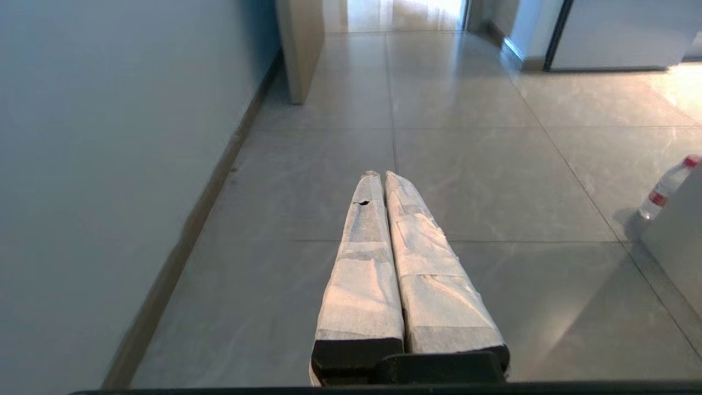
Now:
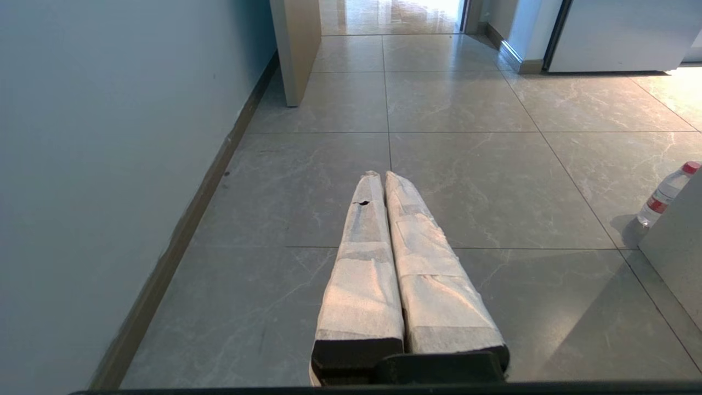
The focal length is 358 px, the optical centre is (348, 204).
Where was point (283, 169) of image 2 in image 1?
[290, 165]
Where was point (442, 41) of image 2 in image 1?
[445, 39]
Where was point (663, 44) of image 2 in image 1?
[664, 41]
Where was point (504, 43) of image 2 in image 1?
[506, 40]
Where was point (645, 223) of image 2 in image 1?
[646, 216]
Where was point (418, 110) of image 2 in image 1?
[422, 107]
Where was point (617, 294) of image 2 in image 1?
[619, 285]
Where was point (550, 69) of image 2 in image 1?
[552, 66]
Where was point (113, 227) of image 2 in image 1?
[127, 220]
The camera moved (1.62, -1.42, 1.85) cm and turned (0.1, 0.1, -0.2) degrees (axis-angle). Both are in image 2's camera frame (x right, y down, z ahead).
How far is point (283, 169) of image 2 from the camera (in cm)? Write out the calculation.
In image 1: (290, 165)
Lens distortion: small
With the camera's turn undone = (290, 165) rotated by (-0.1, -0.1, 0.2) degrees = (290, 165)
Parallax in x = 290 − 283 = 7 px, too small to triangulate
Estimated depth ≈ 127.5 cm
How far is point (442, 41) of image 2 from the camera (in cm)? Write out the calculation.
In image 1: (445, 39)
Lens distortion: small
With the camera's turn undone = (445, 39) rotated by (-0.1, -0.1, 0.2) degrees = (445, 40)
Parallax in x = 445 − 442 = 3 px, too small to triangulate
Estimated depth ≈ 221.9 cm
